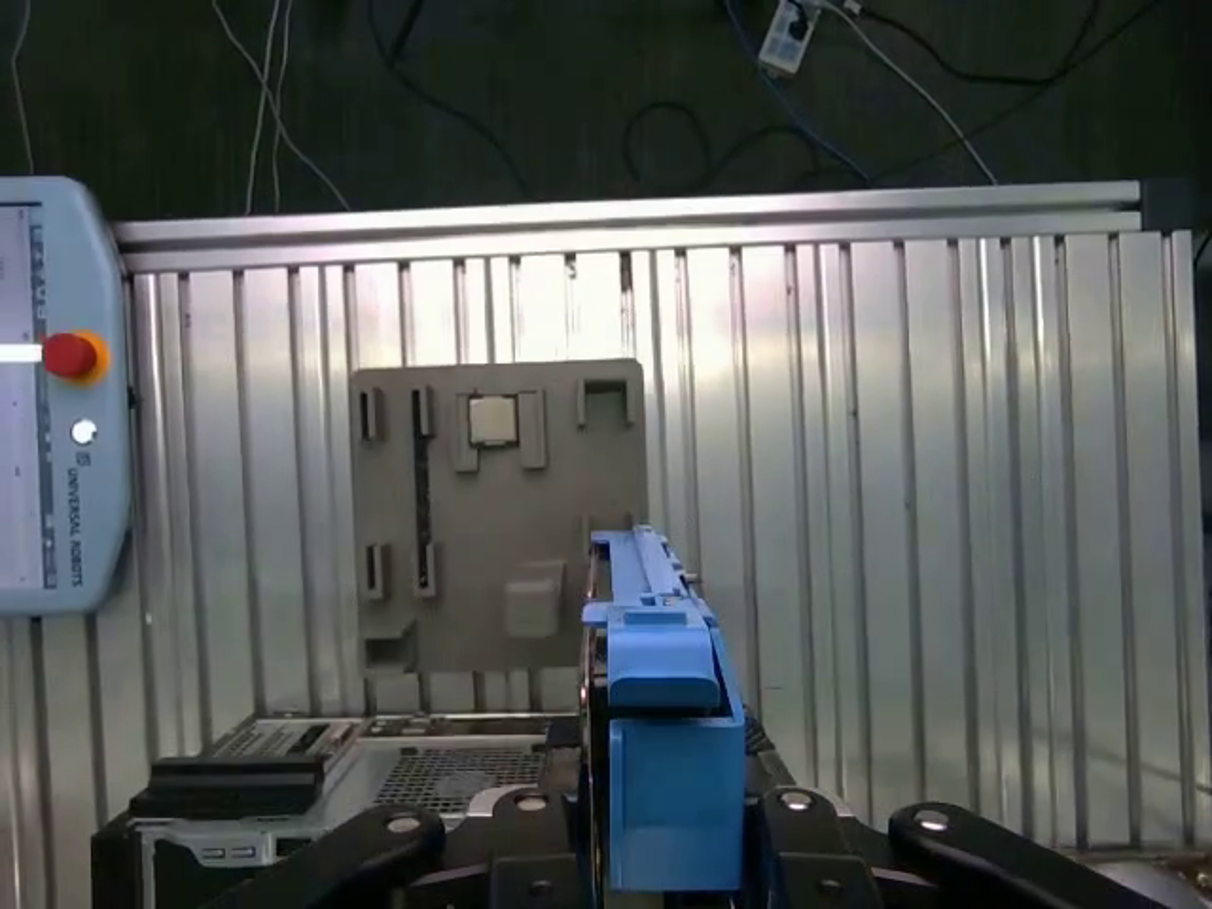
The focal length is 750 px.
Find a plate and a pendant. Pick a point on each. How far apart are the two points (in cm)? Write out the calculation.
Plate: at (495, 512), depth ~ 53.5 cm
Pendant: at (59, 396), depth ~ 50.3 cm
Gap across the image ~ 30.2 cm
Depth gap = 53.5 - 50.3 = 3.2 cm
Total distance = sqrt(gap across the image**2 + depth gap**2) = sqrt(30.2**2 + 3.2**2) = 30.4 cm
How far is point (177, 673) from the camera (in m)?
0.542
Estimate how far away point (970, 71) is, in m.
1.395
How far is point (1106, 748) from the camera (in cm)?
55.2
